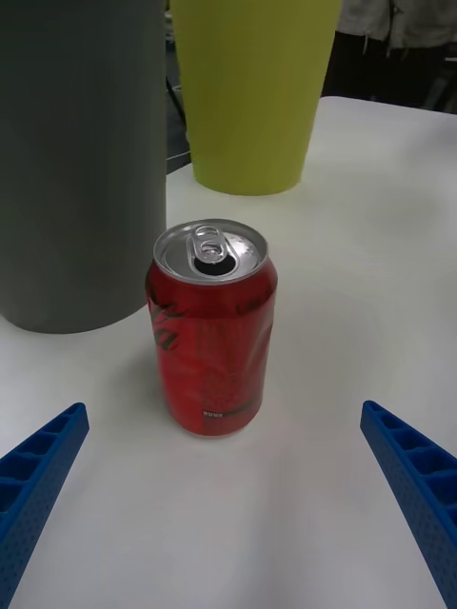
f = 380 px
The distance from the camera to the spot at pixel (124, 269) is 287 millimeters.
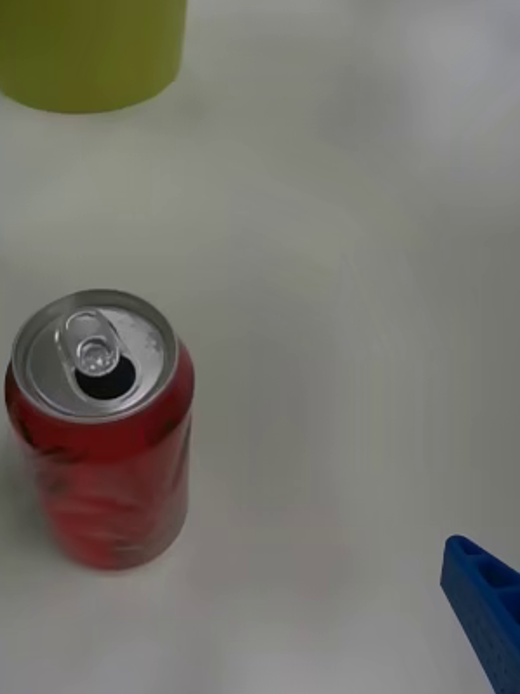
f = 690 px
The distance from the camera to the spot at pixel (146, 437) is 215 millimeters.
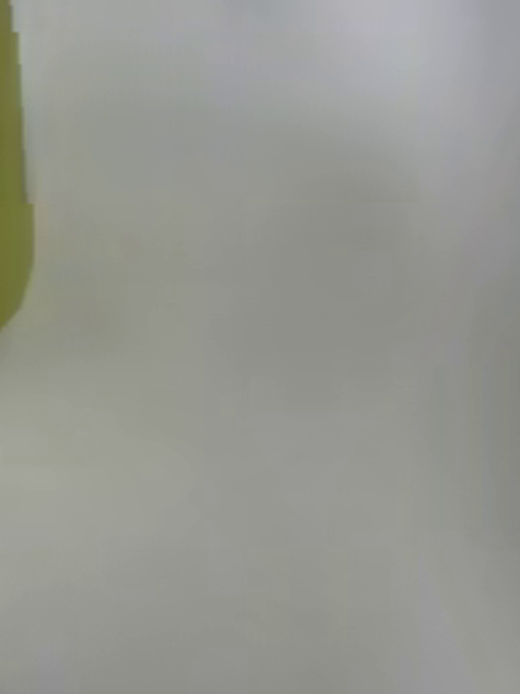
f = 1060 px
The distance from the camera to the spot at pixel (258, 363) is 525 millimeters.
